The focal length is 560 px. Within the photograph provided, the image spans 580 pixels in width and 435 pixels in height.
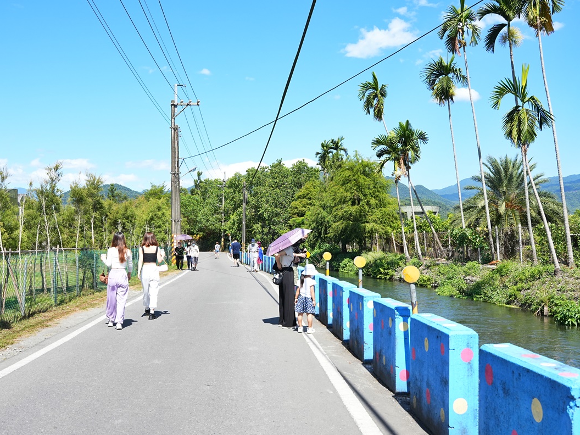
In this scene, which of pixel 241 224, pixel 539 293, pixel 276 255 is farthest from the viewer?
pixel 241 224

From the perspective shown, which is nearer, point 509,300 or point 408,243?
point 509,300

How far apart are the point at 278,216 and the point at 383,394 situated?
221 ft

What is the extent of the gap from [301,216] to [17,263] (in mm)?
62457

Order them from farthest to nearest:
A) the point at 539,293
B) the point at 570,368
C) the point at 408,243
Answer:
1. the point at 408,243
2. the point at 539,293
3. the point at 570,368

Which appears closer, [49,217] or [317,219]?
[49,217]

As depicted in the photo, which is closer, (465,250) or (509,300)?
(509,300)

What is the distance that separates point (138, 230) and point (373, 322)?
51.0 meters

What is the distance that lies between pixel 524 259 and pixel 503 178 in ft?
38.2

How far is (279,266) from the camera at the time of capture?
10906mm

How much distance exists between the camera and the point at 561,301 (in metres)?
19.6

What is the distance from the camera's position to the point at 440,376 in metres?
4.65

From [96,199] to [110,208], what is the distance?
7.79 m

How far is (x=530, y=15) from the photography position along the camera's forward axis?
24584mm

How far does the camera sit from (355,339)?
28.3 ft

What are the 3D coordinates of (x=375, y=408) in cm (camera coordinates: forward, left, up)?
(572, -86, -194)

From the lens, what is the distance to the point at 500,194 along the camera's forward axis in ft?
139

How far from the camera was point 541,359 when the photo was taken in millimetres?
3525

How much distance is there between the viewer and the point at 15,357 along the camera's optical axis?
7776 mm

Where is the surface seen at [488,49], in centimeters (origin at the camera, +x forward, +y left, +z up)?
(2806, -990, 841)

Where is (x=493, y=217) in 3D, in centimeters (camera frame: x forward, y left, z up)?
(4136, -1489, -1)

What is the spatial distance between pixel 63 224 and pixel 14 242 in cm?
307

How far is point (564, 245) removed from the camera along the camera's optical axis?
2876 cm
